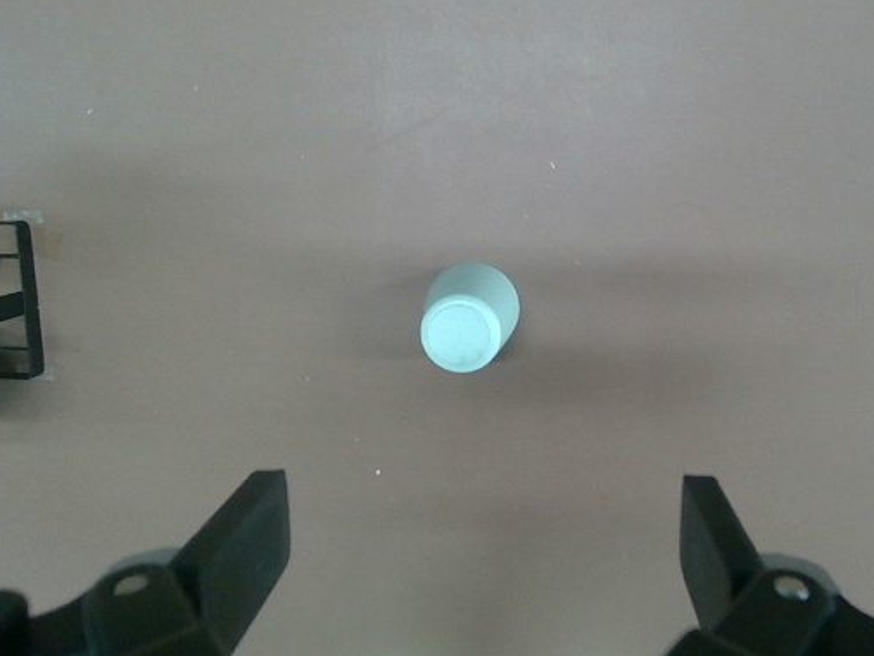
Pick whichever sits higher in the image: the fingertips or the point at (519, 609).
the fingertips
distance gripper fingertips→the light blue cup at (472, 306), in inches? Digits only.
11.8
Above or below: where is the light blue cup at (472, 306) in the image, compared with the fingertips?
above
